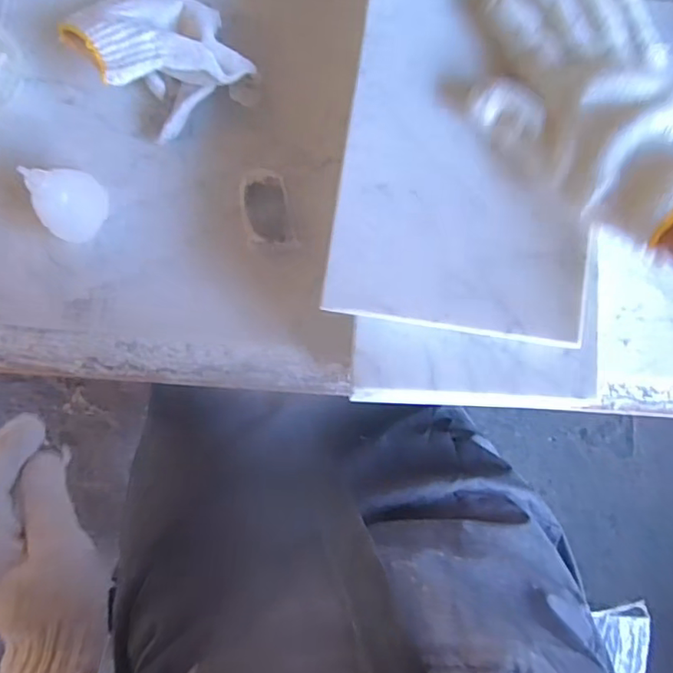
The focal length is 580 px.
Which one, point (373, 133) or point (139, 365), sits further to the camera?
point (139, 365)

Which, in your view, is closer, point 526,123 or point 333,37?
point 526,123

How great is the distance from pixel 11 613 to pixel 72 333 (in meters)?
0.18

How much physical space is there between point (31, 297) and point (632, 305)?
0.43 meters

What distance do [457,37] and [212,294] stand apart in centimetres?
23.1

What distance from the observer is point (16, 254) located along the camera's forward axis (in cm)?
41.4

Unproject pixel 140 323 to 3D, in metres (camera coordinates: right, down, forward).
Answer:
(-0.138, -0.010, 0.418)

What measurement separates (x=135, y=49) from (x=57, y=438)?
1034 mm

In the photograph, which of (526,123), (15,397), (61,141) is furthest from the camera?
(15,397)

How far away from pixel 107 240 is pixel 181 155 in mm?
80

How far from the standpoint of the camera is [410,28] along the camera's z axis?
1.105 ft

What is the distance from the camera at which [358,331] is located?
1.143 feet

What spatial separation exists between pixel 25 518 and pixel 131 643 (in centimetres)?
16.5

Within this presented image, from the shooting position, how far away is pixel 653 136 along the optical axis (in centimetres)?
29.9

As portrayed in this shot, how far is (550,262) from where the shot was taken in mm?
332

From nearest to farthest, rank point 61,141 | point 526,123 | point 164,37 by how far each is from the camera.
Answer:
point 526,123 < point 164,37 < point 61,141

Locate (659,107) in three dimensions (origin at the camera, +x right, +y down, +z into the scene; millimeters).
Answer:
(174, -123, 297)

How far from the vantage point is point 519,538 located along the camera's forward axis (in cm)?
46.2

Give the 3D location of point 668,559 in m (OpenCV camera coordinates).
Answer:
(0.735, 0.493, 1.272)

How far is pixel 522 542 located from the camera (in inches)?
18.09

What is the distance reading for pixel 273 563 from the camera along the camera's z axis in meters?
0.41

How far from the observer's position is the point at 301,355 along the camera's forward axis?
1.392ft
